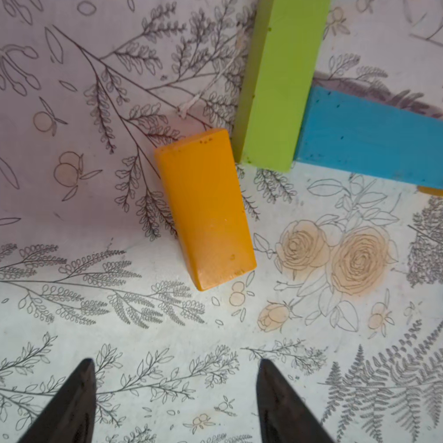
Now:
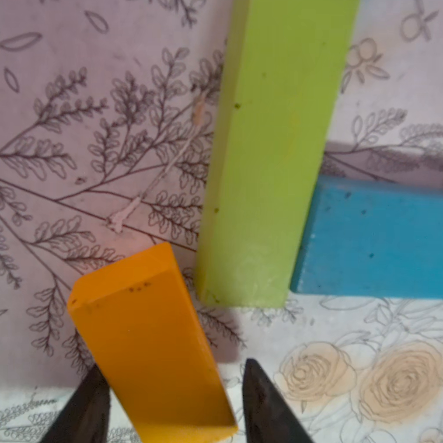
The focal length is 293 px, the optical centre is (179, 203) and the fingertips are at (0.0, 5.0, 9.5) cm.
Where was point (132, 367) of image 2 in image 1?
[198, 200]
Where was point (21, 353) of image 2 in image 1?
[106, 208]
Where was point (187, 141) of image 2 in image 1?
[232, 59]
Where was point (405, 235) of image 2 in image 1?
[361, 127]
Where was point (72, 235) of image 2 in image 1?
[153, 117]
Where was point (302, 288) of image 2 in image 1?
[301, 157]
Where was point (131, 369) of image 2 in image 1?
[197, 201]
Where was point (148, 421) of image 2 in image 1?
[199, 249]
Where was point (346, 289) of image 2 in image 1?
[327, 161]
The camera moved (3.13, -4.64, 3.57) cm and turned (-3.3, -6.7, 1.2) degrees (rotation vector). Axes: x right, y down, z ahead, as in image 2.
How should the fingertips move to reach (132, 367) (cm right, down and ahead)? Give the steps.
In image 1: (198, 200)
Lens distortion: small
With the camera's turn undone = (198, 200) rotated by (3.3, 6.7, -1.2) degrees = (233, 182)
Shift in y = 182 − 367 = -185 px
Pixels from centre = 182 − 203 = -21 px
Depth = (focal length × move down − pixels from centre × move ahead) / shift = (293 × (-4.64) − (-21) × 3.57) / (-185) = (-1359.52 − (-74.97)) / (-185) = -1284.55 / (-185) = 6.9 cm
Right of the camera ≈ -1.1 cm
Down from the camera ≈ 3.6 cm
From the fingertips = (right, down, depth) − fingertips = (-1.1, 3.6, 6.9) − (0.0, 5.0, 9.5) = (-1.1, -1.4, -2.6) cm
If I closed now, would that point be between the fingertips? no
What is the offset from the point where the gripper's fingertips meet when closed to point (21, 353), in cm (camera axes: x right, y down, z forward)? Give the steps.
In image 1: (106, 208)
Lens distortion: small
With the camera's turn undone = (106, 208) rotated by (3.3, 6.7, -1.2) degrees = (141, 192)
Shift in y = 192 − 353 = -161 px
Pixels from centre = 192 − 203 = -11 px
Depth = (focal length × move down − pixels from centre × move ahead) / shift = (293 × (-4.64) − (-11) × 3.57) / (-161) = (-1359.52 − (-39.27)) / (-161) = -1320.25 / (-161) = 8.2 cm
Right of the camera ≈ -4.4 cm
Down from the camera ≈ 3.9 cm
From the fingertips = (right, down, depth) − fingertips = (-4.4, 3.9, 8.2) − (0.0, 5.0, 9.5) = (-4.4, -1.1, -1.3) cm
If I closed now, would that point be between the fingertips? maybe
